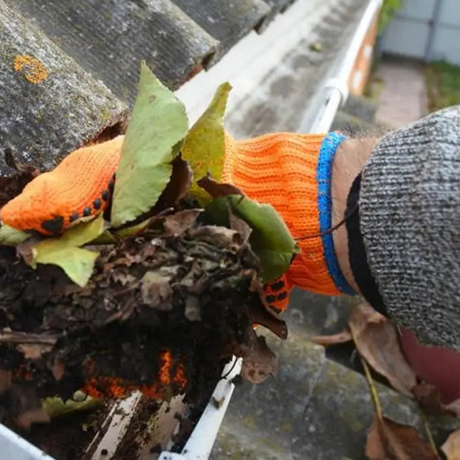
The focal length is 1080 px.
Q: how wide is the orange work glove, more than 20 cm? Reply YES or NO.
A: NO.
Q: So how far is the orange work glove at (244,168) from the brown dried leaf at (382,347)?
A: 33 cm.
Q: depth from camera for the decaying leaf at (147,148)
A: 55 cm.
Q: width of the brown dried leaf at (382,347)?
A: 3 cm.
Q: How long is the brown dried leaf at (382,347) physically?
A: 9 cm.
